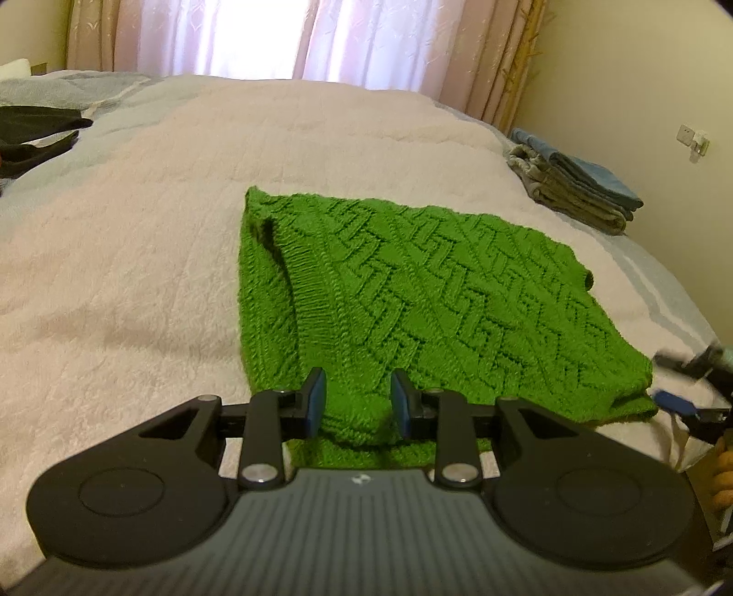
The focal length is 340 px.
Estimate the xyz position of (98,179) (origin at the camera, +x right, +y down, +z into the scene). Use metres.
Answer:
(-0.381, -0.175, 0.365)

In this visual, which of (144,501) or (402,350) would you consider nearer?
(144,501)

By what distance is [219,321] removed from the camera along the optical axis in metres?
0.232

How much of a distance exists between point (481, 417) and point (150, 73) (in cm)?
179.6

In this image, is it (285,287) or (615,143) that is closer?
(285,287)

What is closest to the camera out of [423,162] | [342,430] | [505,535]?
[505,535]

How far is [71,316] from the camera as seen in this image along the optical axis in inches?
7.56

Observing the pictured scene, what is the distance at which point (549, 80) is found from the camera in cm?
146.2

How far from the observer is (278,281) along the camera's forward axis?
10.03 inches

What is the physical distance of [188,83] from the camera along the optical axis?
2.802 ft

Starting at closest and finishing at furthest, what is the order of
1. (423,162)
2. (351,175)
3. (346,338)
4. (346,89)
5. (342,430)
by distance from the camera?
(342,430) → (346,338) → (351,175) → (423,162) → (346,89)

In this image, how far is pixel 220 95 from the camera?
0.788 meters

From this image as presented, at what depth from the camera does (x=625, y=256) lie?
564 millimetres

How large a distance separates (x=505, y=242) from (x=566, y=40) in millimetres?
1941

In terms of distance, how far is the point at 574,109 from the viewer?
1.375 m

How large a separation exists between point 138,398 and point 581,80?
2.093 metres

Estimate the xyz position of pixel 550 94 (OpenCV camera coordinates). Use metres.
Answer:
(1.047, -1.166, 1.481)

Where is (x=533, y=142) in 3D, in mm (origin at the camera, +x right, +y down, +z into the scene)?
(392, -369, 673)

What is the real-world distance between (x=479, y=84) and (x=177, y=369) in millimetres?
2029

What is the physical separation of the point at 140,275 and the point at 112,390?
11.2 centimetres

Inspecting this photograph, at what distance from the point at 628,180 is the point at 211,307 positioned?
176.7 cm

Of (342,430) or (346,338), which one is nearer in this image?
(342,430)

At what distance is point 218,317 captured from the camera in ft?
0.770
